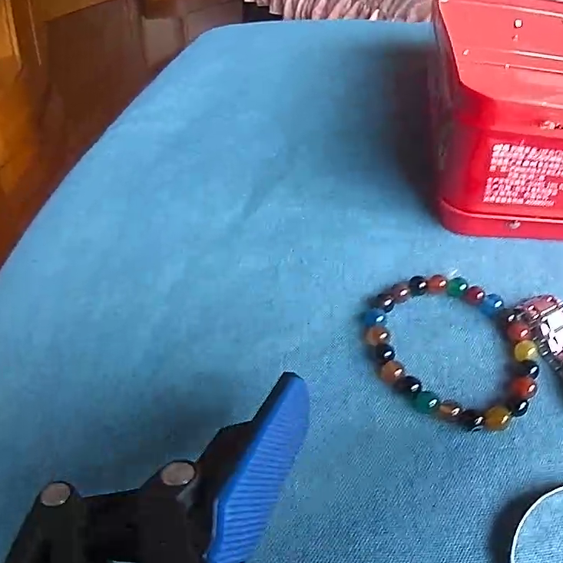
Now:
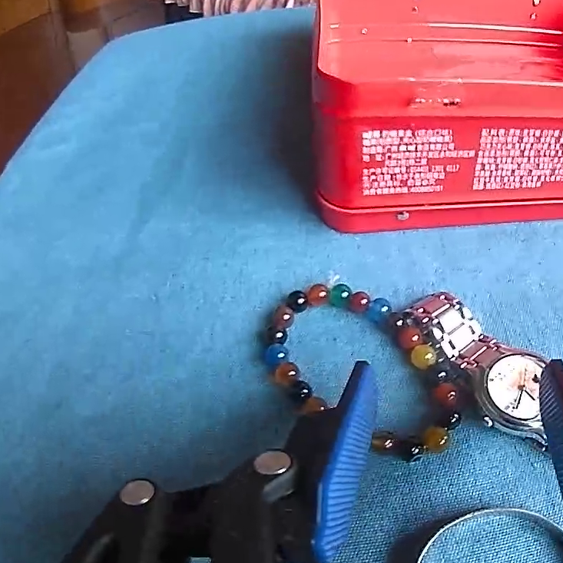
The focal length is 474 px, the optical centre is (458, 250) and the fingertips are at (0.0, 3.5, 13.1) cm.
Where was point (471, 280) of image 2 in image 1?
out of view
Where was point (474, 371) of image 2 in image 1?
out of view
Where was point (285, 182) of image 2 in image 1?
[399, 182]
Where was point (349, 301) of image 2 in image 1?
[466, 293]
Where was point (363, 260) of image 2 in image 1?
[476, 260]
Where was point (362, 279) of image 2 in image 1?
[476, 276]
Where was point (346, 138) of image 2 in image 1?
[476, 148]
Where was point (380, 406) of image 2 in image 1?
[487, 387]
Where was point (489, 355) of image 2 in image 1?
out of view
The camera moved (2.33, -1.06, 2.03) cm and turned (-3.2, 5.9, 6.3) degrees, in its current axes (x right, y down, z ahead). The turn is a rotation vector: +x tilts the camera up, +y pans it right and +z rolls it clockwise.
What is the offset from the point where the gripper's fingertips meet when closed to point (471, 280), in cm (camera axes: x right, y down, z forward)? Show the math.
Match in image 1: out of view, so can't triangulate
Depth by eye ≈ 18.1 cm
Right of the camera = (x - centre x) * depth / focal length = (471 - 458) * 18.1 / 474 = 0.5 cm
Down from the camera = (y - centre y) * depth / focal length = (280 - 250) * 18.1 / 474 = 1.1 cm
From the fingertips = (right, down, depth) - fingertips = (0.5, 1.1, 18.1) - (0.0, 3.5, 13.1) = (0.5, -2.4, 5.0) cm
Between the fingers? no
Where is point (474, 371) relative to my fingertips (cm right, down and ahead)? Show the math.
Match in image 1: out of view, so can't triangulate
Depth by eye ≈ 14.5 cm
Right of the camera = (x - centre x) * depth / focal length = (474 - 458) * 14.5 / 474 = 0.5 cm
Down from the camera = (y - centre y) * depth / focal length = (371 - 250) * 14.5 / 474 = 3.7 cm
From the fingertips = (right, down, depth) - fingertips = (0.5, 3.7, 14.5) - (0.0, 3.5, 13.1) = (0.5, 0.2, 1.4) cm
Between the fingers? maybe
